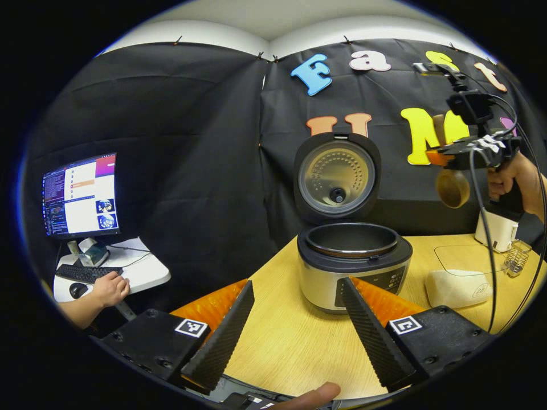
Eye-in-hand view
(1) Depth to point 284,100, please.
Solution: around 33.8 in
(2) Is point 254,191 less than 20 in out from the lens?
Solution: no
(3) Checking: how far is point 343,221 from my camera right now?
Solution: around 16.7 in
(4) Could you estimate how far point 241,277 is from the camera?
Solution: around 37.4 in
